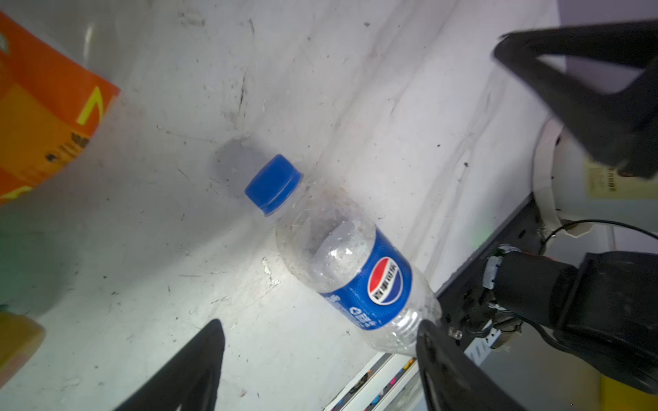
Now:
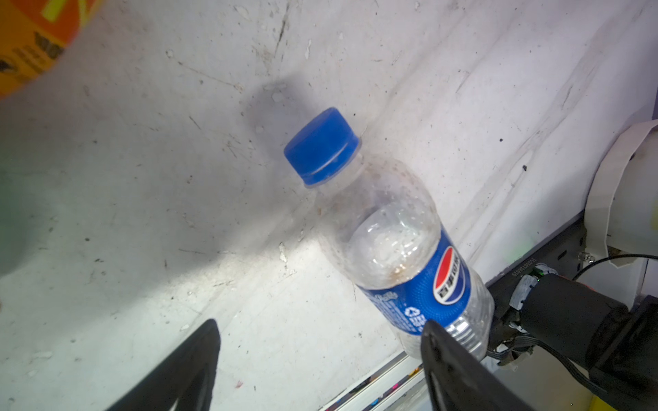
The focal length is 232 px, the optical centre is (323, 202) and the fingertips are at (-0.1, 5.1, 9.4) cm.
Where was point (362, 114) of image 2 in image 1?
[315, 145]
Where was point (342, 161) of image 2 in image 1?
[288, 192]
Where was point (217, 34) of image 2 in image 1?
[193, 107]
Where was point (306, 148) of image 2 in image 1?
[259, 188]
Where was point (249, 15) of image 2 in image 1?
[215, 90]
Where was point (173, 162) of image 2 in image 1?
[169, 206]
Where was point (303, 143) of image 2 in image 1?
[256, 184]
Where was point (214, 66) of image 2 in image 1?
[193, 130]
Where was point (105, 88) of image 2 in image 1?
[114, 159]
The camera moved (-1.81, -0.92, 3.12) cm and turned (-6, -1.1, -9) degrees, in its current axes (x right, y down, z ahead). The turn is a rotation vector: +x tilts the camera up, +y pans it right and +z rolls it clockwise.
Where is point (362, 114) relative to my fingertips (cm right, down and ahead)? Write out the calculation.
Match in image 1: (315, 145)
Lens distortion: small
Corrected for the turn = (315, 145) rotated by (6, 1.1, 9) degrees = (331, 118)
Shift in x = 331 − 362 = -31 px
Pixels from centre = 331 − 323 = 8 px
Depth = (focal length × move right − pixels from centre × move ahead) / shift = (232 × (-1.81) − 8 × 3.12) / (-31) = (-419.92 − 24.96) / (-31) = -444.88 / (-31) = 14.4 cm
Right of the camera ≈ 2.4 cm
Down from the camera ≈ -5.1 cm
Offset = (right, down, depth) − fingertips = (2.4, -5.1, 14.4) − (-0.1, 5.1, 9.4) = (2.5, -10.2, 5.0) cm
Between the fingers? no
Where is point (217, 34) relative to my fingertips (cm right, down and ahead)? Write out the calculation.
Match in image 1: (193, 107)
Lens distortion: small
Corrected for the turn = (193, 107) rotated by (6, 1.1, 9) degrees = (211, 58)
Shift in y = 58 − 34 = 24 px
Pixels from centre = 58 − 202 = -144 px
Depth = (focal length × move down − pixels from centre × move ahead) / shift = (232 × (-0.92) − (-144) × 3.12) / 24 = (-213.44 − (-449.28)) / 24 = 235.84 / 24 = 9.8 cm
Right of the camera ≈ -4.5 cm
Down from the camera ≈ -6.6 cm
Offset = (right, down, depth) − fingertips = (-4.5, -6.6, 9.8) − (-0.1, 5.1, 9.4) = (-4.4, -11.7, 0.4) cm
Between the fingers? no
